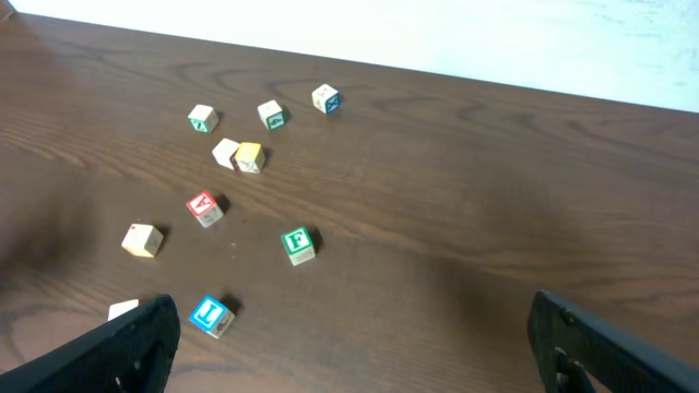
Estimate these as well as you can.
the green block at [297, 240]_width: 3 centimetres
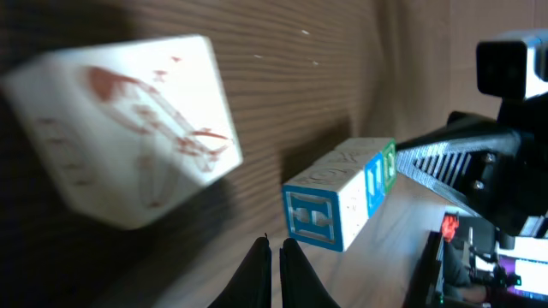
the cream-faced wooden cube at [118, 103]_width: 3 centimetres
